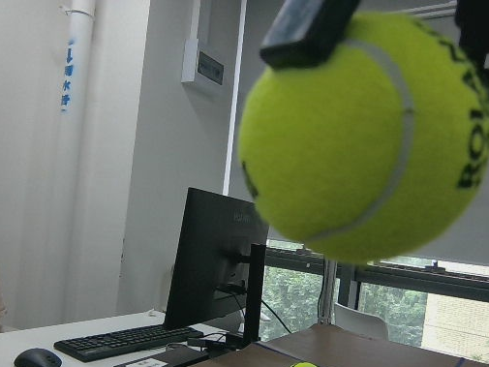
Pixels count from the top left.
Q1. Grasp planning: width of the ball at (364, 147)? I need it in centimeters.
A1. 6.5 cm

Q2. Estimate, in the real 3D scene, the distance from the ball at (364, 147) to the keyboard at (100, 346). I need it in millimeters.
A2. 1194 mm

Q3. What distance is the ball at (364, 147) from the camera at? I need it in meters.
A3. 0.107 m

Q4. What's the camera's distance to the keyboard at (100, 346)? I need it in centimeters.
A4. 118.5 cm

